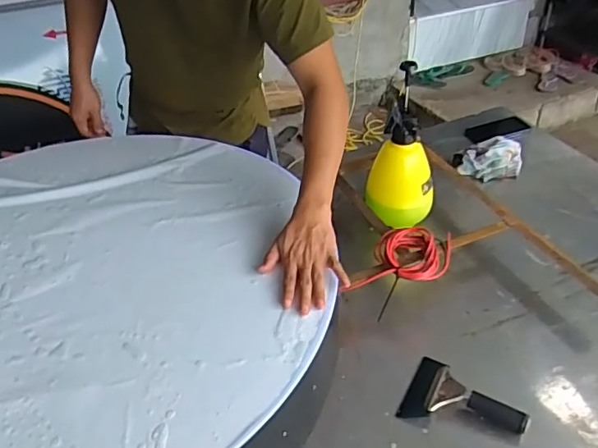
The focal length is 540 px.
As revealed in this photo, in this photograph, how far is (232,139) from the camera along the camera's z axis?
51.69 inches

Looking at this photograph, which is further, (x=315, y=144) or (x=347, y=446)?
(x=315, y=144)

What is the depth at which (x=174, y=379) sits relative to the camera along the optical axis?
0.720m

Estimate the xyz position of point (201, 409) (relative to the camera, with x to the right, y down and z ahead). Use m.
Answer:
(-0.122, 0.232, 0.682)

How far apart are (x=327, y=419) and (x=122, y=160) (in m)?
0.694

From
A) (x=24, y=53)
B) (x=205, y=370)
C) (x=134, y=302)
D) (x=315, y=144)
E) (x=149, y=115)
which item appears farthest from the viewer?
(x=24, y=53)

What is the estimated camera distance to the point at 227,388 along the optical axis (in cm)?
70.3

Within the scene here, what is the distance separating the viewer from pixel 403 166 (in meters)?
1.101

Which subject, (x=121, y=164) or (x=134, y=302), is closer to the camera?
(x=134, y=302)

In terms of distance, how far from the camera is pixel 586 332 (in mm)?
937

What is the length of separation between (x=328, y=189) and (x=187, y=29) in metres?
0.447

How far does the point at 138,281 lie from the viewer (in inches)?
34.41

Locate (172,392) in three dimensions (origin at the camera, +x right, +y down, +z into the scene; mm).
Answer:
(-164, 218, 704)

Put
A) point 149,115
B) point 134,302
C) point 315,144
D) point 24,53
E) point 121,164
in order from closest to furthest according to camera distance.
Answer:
point 134,302
point 315,144
point 121,164
point 149,115
point 24,53

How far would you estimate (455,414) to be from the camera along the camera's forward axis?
0.822m

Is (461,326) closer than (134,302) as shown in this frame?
No

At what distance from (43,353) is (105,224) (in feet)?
0.971

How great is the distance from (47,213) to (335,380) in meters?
0.622

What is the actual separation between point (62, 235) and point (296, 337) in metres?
0.501

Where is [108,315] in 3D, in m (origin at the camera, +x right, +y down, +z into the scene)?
(-0.288, 0.138, 0.820)

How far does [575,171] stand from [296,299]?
2.970ft

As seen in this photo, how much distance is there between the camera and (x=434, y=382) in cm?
85.8

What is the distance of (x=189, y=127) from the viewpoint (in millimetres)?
1312
